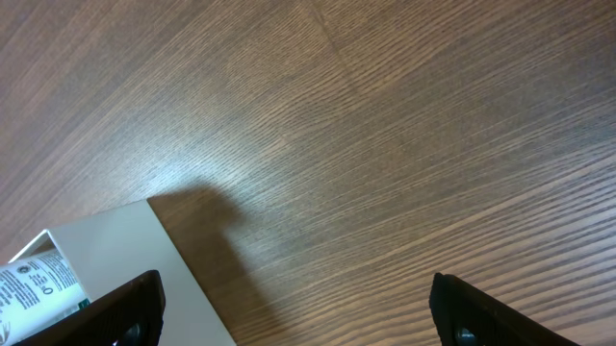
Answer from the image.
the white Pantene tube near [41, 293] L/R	left
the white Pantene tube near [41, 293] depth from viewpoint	23.8 cm
